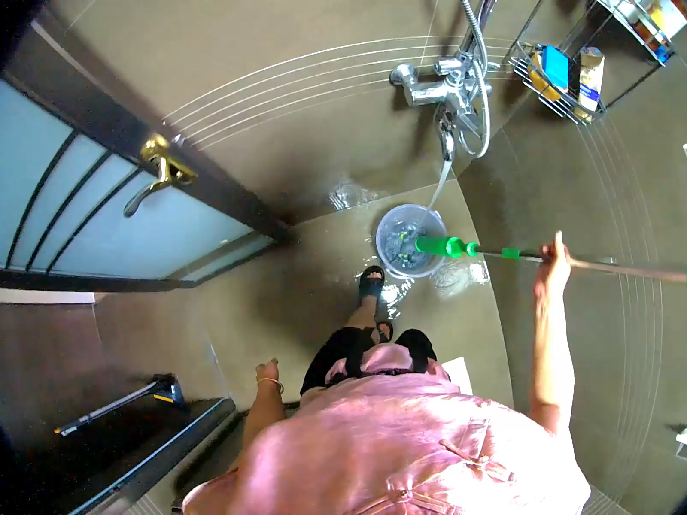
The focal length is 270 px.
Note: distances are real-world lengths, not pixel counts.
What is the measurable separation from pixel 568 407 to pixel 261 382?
60.8 cm

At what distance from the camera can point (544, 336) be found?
1.073ft

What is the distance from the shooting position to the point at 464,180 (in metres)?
1.244

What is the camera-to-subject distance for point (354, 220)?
1338 mm

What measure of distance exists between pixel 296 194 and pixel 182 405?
140.5cm

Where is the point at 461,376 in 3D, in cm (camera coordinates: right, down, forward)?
(61.4, 64.3, 120.6)

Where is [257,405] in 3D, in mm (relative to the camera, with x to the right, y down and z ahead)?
(-174, 288, 439)

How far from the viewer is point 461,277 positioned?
4.237 ft

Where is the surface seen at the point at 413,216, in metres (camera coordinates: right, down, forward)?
(0.327, -0.191, 1.200)

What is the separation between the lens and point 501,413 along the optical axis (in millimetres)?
213

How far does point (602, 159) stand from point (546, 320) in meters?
0.456

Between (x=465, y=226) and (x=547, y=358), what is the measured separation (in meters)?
1.161

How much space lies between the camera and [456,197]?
4.380 feet

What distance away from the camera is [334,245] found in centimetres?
134.6

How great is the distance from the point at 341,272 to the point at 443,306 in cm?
55.8

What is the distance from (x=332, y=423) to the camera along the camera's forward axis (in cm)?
22.7

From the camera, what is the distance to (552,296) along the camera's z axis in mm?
335
